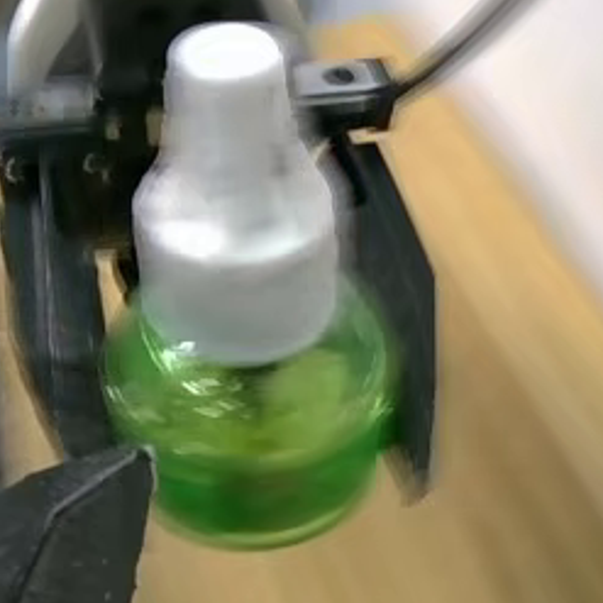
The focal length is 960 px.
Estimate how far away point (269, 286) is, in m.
0.132
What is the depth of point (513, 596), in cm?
37.3
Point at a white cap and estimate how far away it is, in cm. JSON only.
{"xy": [238, 211], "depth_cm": 12.7}
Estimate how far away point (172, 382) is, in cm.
14.3
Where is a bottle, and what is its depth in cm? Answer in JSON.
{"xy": [247, 357], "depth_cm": 14.1}
